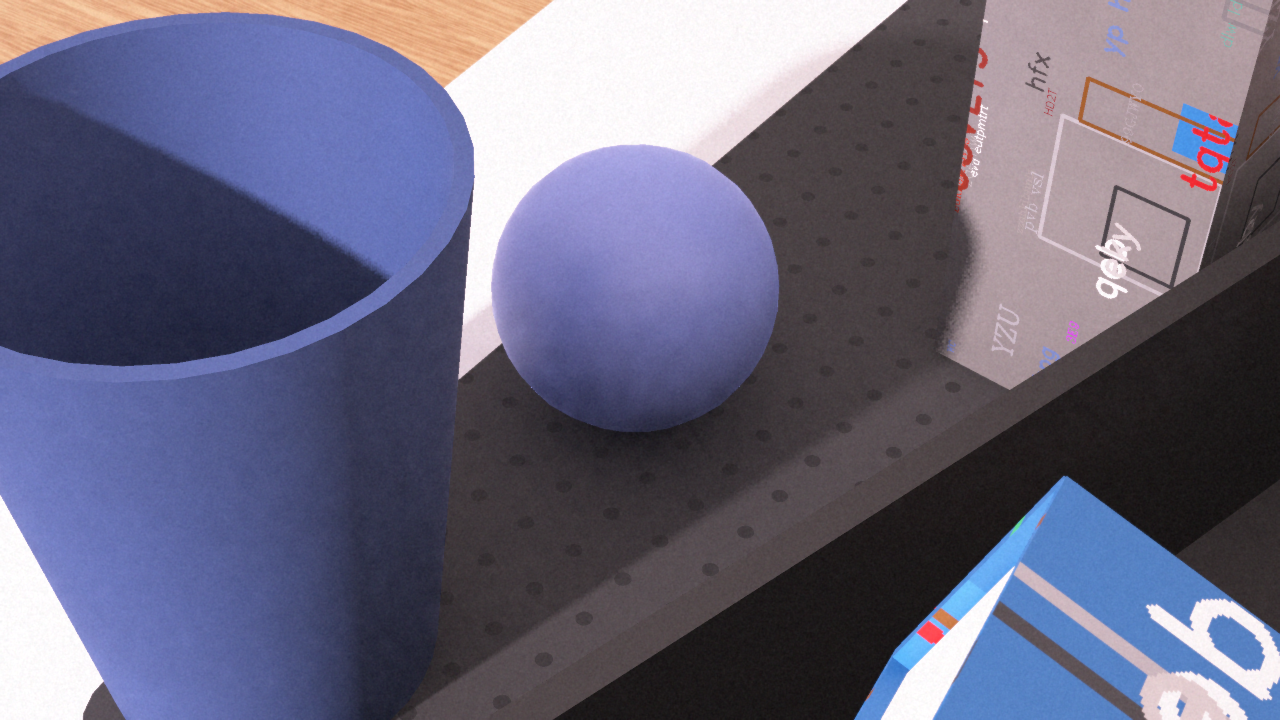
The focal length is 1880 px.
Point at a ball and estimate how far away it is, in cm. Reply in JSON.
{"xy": [635, 287], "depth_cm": 34.2}
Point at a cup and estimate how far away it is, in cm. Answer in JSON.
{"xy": [267, 456], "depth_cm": 25.7}
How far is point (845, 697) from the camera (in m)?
0.293
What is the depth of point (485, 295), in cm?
41.3
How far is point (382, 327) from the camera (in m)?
0.254
